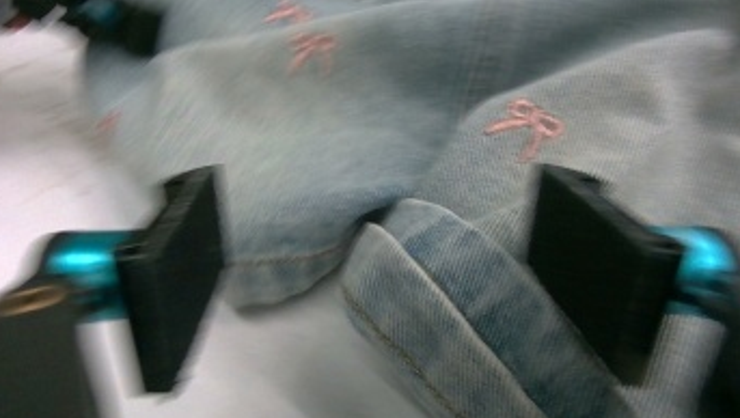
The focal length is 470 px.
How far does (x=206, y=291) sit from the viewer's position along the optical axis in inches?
3.60

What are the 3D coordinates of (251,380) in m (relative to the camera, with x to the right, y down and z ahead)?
(-0.036, 0.052, 0.138)

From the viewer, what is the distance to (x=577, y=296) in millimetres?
92

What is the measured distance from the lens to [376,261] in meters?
0.119

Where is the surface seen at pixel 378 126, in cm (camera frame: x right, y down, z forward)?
(0.3, -3.1, 17.6)

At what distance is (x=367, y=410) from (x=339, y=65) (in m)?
0.123

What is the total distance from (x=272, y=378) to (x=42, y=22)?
172mm

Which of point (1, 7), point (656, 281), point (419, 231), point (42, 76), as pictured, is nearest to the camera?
point (656, 281)

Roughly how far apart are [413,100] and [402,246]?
81mm

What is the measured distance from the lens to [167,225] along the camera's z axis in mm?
82

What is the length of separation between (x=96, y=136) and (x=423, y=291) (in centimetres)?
19.3

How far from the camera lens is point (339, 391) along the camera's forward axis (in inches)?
5.38

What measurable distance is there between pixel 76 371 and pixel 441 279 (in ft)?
0.254

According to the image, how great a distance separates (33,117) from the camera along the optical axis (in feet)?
0.766

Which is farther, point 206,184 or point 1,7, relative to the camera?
point 1,7

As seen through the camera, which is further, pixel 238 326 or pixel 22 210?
pixel 22 210

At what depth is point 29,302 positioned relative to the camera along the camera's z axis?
2.50 inches

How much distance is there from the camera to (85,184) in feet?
0.647

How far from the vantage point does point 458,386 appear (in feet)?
0.389

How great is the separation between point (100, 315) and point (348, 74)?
0.434ft

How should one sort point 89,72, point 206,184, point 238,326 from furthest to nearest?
point 89,72 → point 238,326 → point 206,184

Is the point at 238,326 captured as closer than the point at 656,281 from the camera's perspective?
No

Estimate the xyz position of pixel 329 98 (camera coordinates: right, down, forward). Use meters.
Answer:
(-0.016, -0.043, 0.181)
